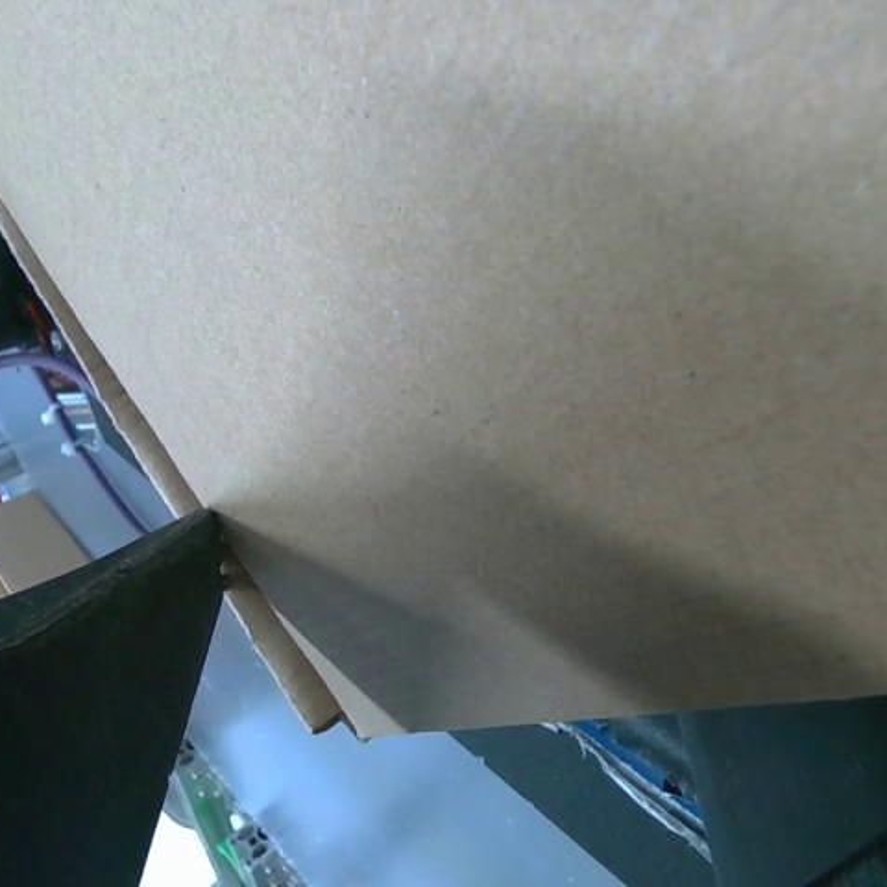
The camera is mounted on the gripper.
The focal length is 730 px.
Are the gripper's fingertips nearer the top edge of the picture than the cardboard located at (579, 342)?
No.
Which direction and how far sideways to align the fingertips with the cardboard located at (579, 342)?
Maybe 1.7 cm right.
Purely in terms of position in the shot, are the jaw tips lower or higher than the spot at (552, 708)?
In the shot, the jaw tips appear higher than the spot at (552, 708).
